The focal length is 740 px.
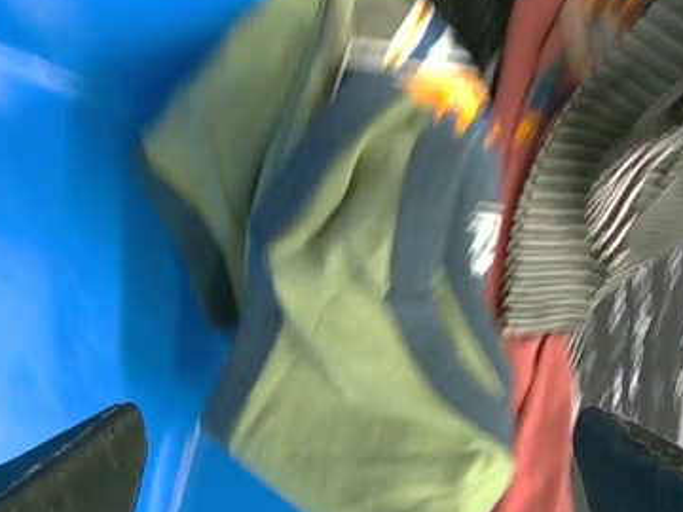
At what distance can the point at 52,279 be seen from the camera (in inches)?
12.63

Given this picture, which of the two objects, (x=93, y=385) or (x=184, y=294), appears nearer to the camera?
(x=93, y=385)

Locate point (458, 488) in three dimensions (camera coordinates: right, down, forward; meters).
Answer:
(0.047, 0.093, 0.287)

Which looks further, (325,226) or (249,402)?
(249,402)

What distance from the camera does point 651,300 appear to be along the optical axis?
71.2 cm

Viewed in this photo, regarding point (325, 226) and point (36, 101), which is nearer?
point (325, 226)

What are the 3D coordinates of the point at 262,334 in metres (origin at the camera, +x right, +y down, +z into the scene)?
(-0.030, 0.031, 0.288)

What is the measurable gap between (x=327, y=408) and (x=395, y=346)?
3.9cm

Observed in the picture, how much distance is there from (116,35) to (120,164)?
0.072 meters

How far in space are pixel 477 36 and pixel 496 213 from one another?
0.236 metres

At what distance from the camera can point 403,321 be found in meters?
0.277

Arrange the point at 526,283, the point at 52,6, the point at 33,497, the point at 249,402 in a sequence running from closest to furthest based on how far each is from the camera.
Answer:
the point at 33,497 → the point at 52,6 → the point at 249,402 → the point at 526,283

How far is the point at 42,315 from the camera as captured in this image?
12.53 inches

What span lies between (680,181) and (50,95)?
359mm

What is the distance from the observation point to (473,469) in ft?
0.948

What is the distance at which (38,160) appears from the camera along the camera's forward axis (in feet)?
1.041

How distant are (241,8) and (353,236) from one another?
8.4cm

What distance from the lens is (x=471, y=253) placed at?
0.999 feet

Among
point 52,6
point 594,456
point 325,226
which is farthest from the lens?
point 52,6

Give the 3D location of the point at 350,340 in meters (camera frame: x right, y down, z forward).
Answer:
(0.003, 0.032, 0.275)

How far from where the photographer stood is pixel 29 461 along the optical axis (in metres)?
0.108

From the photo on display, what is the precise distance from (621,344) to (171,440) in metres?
0.467

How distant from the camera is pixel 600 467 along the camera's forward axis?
0.431ft
